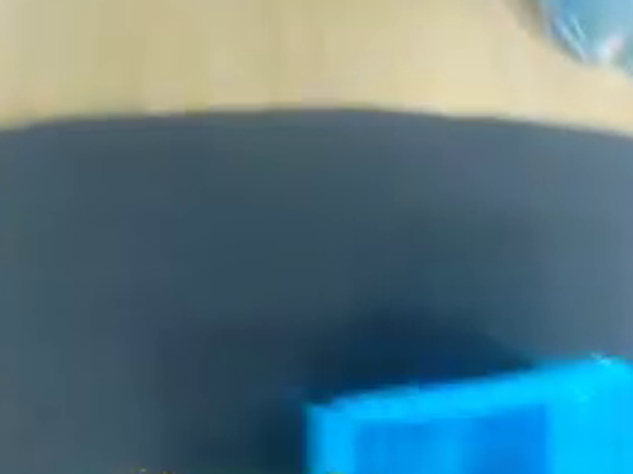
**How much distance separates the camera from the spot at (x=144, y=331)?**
Approx. 10.1 inches

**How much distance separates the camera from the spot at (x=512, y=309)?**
Approx. 11.8 inches

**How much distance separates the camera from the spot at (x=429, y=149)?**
Approx. 12.4 inches

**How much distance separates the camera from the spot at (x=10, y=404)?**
Approx. 9.1 inches

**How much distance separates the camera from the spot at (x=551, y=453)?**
Approx. 10.8 inches

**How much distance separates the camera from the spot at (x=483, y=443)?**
Approx. 10.6 inches

